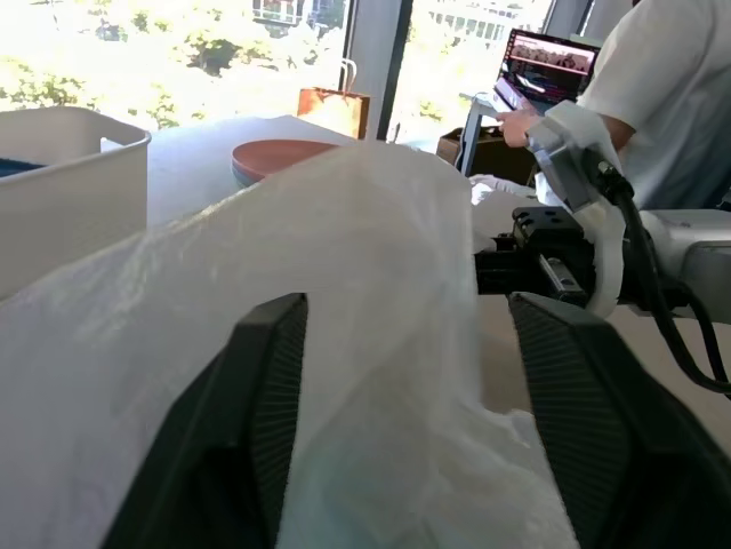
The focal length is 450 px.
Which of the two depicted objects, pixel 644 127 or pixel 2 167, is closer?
pixel 2 167

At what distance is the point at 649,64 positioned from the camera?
79.0 cm

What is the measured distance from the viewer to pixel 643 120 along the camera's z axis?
82.8 centimetres

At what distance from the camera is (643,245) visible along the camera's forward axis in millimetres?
199

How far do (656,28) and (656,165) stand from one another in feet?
0.81

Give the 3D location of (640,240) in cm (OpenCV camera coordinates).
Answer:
(12.3, -1.7, 19.9)

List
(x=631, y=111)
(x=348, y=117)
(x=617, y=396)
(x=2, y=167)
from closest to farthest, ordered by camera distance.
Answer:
(x=617, y=396), (x=2, y=167), (x=631, y=111), (x=348, y=117)

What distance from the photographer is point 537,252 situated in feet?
0.71

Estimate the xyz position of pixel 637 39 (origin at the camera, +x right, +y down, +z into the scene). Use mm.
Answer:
(491, -430, 794)

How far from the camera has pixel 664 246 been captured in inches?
9.24

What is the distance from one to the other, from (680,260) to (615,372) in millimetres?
212

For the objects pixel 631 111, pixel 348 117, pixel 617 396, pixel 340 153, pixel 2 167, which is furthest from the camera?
pixel 348 117

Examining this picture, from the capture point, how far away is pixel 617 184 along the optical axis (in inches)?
7.60

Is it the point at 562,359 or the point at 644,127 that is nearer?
the point at 562,359

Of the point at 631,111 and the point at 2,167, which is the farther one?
the point at 631,111

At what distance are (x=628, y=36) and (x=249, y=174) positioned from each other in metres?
0.78

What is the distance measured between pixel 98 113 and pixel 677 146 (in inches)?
38.01

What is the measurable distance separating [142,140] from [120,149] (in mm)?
20

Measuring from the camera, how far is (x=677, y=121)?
0.84m

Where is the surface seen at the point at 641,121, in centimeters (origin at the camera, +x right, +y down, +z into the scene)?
(51.7, -29.3, 82.7)

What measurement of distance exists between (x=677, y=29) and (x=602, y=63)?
4.73 inches

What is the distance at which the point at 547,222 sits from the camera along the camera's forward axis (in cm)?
21.9

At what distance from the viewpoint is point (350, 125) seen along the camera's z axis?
1138 mm
